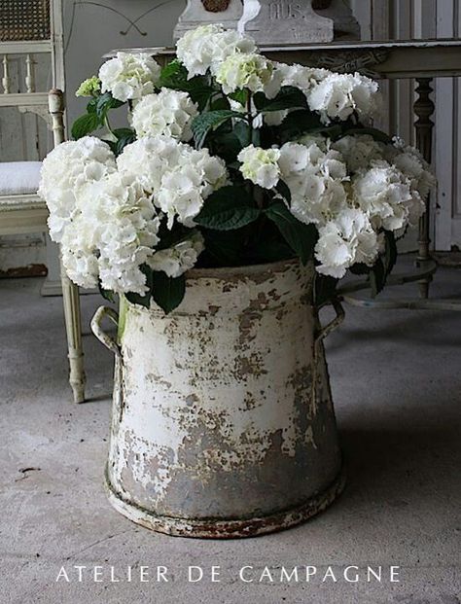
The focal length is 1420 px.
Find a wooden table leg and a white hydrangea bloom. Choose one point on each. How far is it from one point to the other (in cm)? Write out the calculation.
Wooden table leg: pixel (425, 150), depth ~ 381.3 cm
White hydrangea bloom: pixel (111, 234), depth ~ 231.5 cm
Offset across the image ~ 78.0 cm
Depth offset = 381.3 - 231.5 = 149.8 cm
Total distance = sqrt(offset across the image**2 + depth offset**2) = sqrt(78.0**2 + 149.8**2) = 168.9 cm
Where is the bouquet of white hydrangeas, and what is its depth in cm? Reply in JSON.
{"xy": [227, 171], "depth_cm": 238.8}
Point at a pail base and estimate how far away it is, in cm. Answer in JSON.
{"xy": [230, 524], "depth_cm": 247.9}
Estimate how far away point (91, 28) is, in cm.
416.2
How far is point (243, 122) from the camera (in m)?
2.44
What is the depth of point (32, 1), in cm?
343.5
